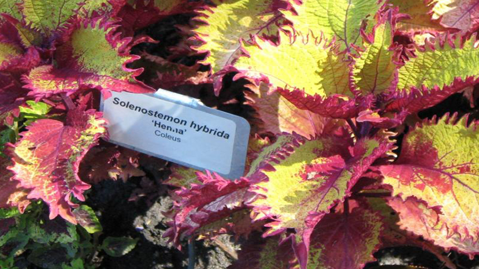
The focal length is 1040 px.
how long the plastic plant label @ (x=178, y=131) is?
9 cm.

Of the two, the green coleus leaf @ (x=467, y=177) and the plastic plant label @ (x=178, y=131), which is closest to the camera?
The green coleus leaf.

